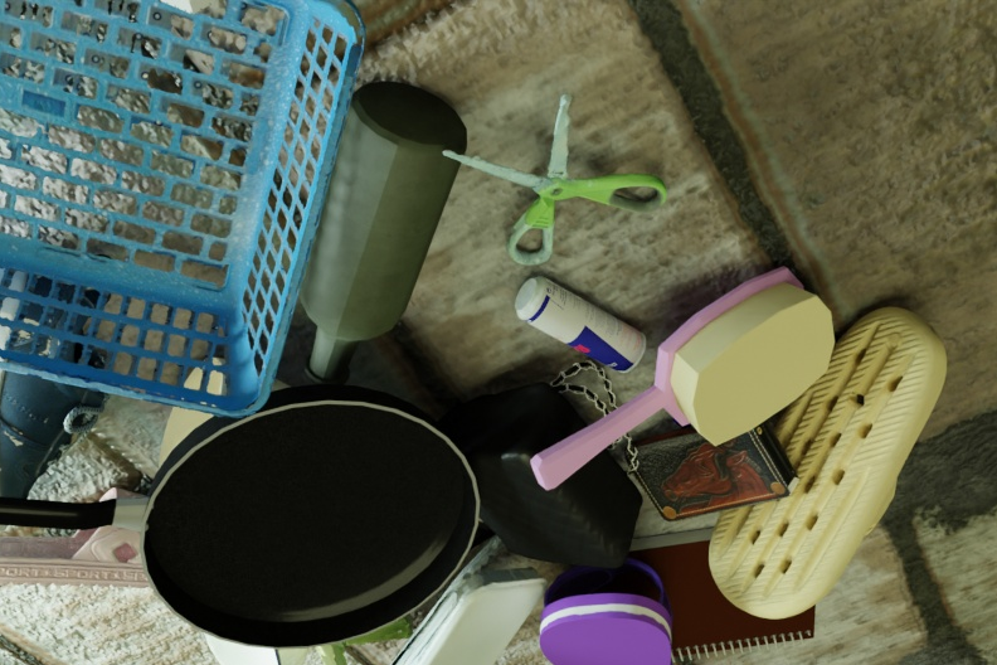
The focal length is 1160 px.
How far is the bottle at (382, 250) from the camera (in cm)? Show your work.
Edge pixels: (421, 87), (323, 381)
True span parallel to the image plane ≈ 19.3 cm
Apparent span = sqrt((421 - 323)^2 + (381 - 87)^2) = 310 px
Depth = focal length * true span / apparent span = 1160 * 19.3 / 310 = 72.2 cm
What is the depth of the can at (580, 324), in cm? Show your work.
Edge pixels: (518, 290), (641, 359)
True span parallel to the image plane ≈ 9.8 cm
Apparent span = sqrt((641 - 518)^2 + (359 - 290)^2) = 141 px
Depth = focal length * true span / apparent span = 1160 * 9.8 / 141 = 80.6 cm
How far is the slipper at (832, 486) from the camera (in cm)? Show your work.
Edge pixels: (920, 317), (741, 611)
True span parallel to the image plane ≈ 25.7 cm
Apparent span = sqrt((920 - 741)^2 + (611 - 317)^2) = 344 px
Depth = focal length * true span / apparent span = 1160 * 25.7 / 344 = 86.7 cm
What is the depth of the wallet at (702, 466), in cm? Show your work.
Edge pixels: (638, 482), (783, 452)
True span parallel to the image plane ≈ 11.2 cm
Apparent span = sqrt((783 - 638)^2 + (482 - 452)^2) = 148 px
Depth = focal length * true span / apparent span = 1160 * 11.2 / 148 = 87.8 cm
